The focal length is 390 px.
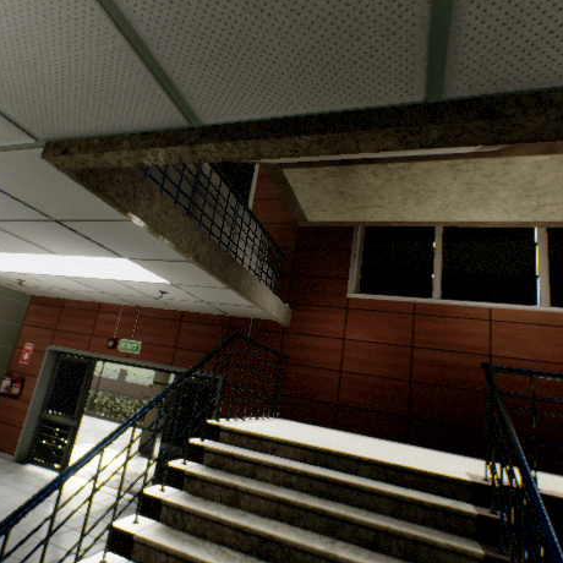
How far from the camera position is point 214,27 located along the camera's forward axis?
1.26 m

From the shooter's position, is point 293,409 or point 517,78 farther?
point 293,409

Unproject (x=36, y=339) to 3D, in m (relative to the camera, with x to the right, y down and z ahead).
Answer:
(-5.32, 1.25, 8.10)

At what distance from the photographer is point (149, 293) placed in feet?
19.8

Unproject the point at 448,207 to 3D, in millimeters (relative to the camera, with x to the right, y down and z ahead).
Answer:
(2369, -1074, 5800)

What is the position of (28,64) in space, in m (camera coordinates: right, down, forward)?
(-1.04, -0.90, 1.51)

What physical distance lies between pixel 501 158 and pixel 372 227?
8.38 feet

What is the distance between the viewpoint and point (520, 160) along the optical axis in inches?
180

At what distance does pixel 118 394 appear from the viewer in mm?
31757

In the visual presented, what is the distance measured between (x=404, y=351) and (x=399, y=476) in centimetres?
276

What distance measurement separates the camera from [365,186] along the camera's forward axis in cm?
553

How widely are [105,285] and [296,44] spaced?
5.56m

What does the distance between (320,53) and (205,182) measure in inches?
127

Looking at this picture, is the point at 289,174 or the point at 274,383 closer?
the point at 289,174

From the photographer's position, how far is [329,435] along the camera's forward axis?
5.00 metres

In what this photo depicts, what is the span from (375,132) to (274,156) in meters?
0.46

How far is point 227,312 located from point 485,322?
393 cm

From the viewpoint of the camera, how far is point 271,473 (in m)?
3.49

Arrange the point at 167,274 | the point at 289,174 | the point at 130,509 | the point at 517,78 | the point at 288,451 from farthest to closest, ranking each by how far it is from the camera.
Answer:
the point at 130,509
the point at 289,174
the point at 167,274
the point at 288,451
the point at 517,78

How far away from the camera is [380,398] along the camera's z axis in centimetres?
594

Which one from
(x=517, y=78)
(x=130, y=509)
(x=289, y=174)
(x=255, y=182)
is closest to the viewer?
(x=517, y=78)

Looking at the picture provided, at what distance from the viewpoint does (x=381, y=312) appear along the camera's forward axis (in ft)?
20.7

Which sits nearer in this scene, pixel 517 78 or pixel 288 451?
pixel 517 78
